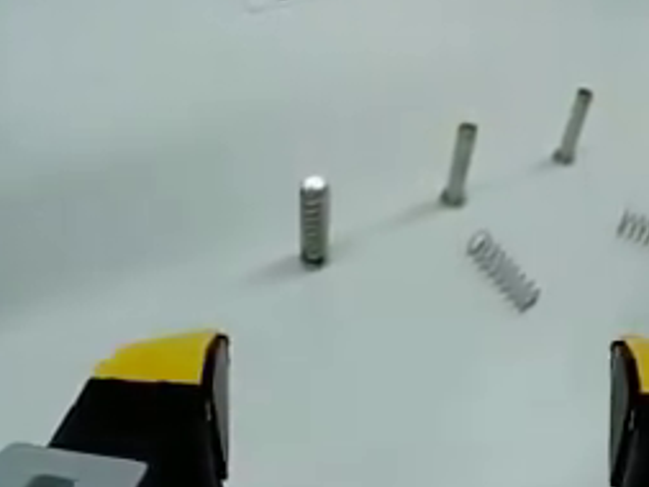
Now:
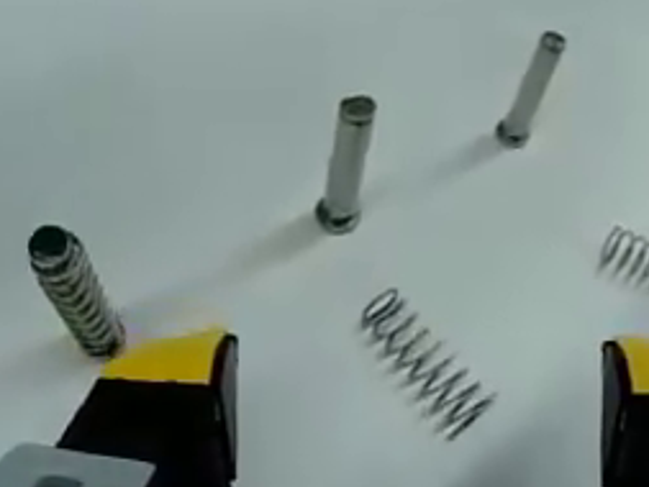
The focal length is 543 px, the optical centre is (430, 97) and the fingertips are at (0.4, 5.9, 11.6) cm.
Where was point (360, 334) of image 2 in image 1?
[465, 258]
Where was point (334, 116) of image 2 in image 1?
[453, 137]
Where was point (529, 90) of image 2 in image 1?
[572, 129]
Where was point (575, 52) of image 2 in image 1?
[619, 104]
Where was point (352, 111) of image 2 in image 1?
[466, 132]
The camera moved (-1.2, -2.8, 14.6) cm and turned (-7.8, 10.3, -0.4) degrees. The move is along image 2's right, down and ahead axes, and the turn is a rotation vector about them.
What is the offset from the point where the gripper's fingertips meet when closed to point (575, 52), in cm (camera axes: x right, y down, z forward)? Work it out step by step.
Same point in image 1: (619, 104)
Lens distortion: too large to triangulate
Depth by eye ≈ 34.1 cm
Right of the camera ≈ 9.4 cm
Down from the camera ≈ -2.9 cm
Offset = (right, down, depth) − fingertips = (9.4, -2.9, 34.1) − (0.4, 5.9, 11.6) = (9.0, -8.8, 22.5) cm
Between the fingers? no
